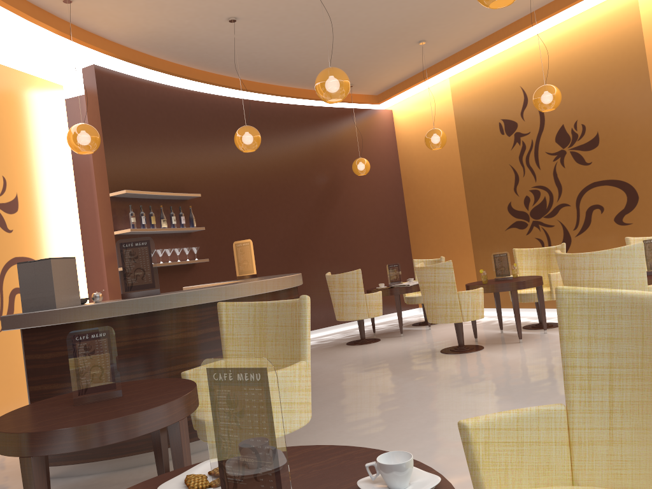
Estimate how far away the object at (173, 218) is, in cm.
720.3
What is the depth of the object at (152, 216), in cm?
690.3
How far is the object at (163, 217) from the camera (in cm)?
707.0
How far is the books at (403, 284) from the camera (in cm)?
804.5
